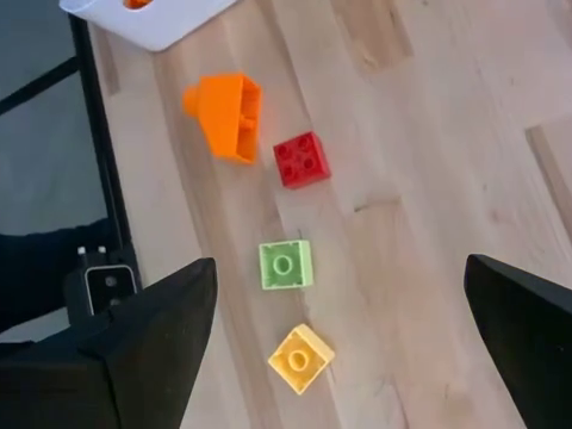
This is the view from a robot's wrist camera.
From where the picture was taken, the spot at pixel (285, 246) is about 27 cm away.
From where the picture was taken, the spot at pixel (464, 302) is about 24 cm away.
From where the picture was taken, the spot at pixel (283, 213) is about 30 cm away.
